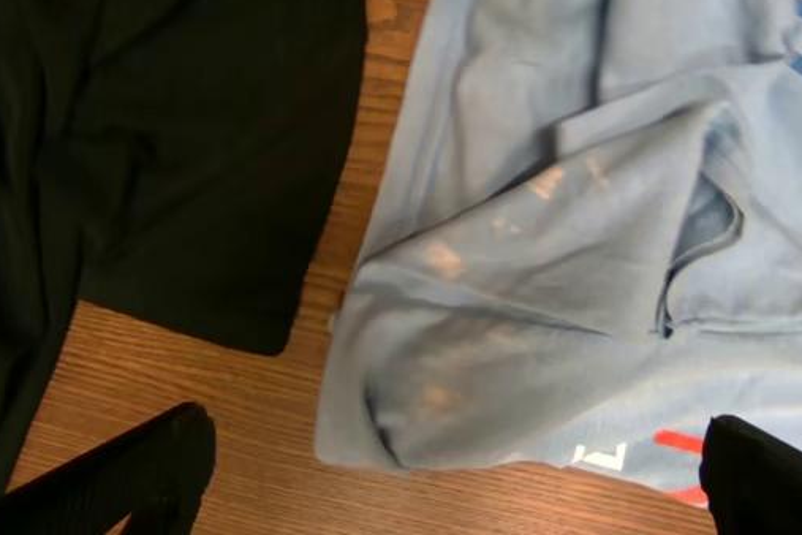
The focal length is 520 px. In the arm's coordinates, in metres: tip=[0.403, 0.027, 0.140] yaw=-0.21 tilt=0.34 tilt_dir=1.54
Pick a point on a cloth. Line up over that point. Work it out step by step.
Cloth: at (666, 236)
Going straight down, the gripper lands at: (479, 289)
Error right in the picture ≈ 0.079 m
Error up in the picture ≈ 0.026 m
Picture right, in the arm's axes = (cos(yaw), sin(yaw)) = (cos(-0.21), sin(-0.21)) = (0.978, -0.208)
Picture up, in the arm's axes = (-sin(yaw), cos(yaw)) = (0.208, 0.978)
Move = error right × picture right + error up × picture up = 0.079 × (0.978, -0.208) + 0.026 × (0.208, 0.978) = (0.083, 0.009) m
Goal = tip + move = (0.403, 0.027) + (0.083, 0.009) = (0.486, 0.036) m
Length of the move = √(0.083² + 0.009²) = 0.083 m
Lined up already (within 0.02 m)? 0.083 ≥ 0.02, so no
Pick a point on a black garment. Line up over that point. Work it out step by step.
Black garment: at (160, 78)
Going straight down, the gripper lands at: (479, 289)
Error right in the picture ≈ -0.144 m
Error up in the picture ≈ 0.093 m
Picture right, in the arm's axes = (cos(yaw), sin(yaw)) = (cos(-0.21), sin(-0.21)) = (0.978, -0.208)
Picture up, in the arm's axes = (-sin(yaw), cos(yaw)) = (0.208, 0.978)
Move = error right × picture right + error up × picture up = -0.144 × (0.978, -0.208) + 0.093 × (0.208, 0.978) = (-0.121, 0.121) m
Goal = tip + move = (0.403, 0.027) + (-0.121, 0.121) = (0.282, 0.148) m
Length of the move = √((-0.121)² + 0.121²) = 0.171 m
Lined up already (within 0.02 m)? 0.171 ≥ 0.02, so no
